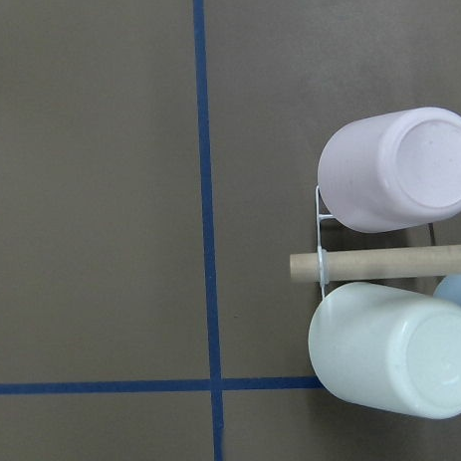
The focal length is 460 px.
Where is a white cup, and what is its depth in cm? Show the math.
Position in the image: (395, 350)
Opposite edges: (386, 409), (410, 292)
Size in the image = sqrt((410 - 386)^2 + (409 - 292)^2) = 119 px
True size: about 6.0 cm
Distance = focal length * true size / size in the image = 460 * 6.0 / 119 = 23.2 cm
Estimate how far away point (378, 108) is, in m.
0.389
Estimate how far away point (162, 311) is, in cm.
40.6
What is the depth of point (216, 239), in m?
0.403
